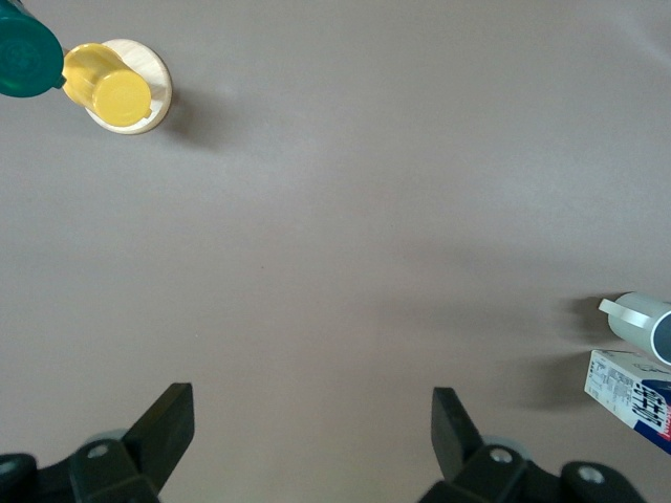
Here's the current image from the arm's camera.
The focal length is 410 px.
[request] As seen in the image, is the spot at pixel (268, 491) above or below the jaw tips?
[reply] below
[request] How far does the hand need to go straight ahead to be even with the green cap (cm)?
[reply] 18.1 cm
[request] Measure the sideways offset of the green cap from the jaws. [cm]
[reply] left 23.8 cm
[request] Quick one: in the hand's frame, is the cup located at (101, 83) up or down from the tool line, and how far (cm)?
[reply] up 22.3 cm
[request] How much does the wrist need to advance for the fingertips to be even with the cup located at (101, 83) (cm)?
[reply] 28.7 cm
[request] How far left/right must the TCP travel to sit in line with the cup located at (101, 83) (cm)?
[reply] left 24.5 cm
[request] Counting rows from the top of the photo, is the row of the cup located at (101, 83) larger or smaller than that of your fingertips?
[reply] smaller
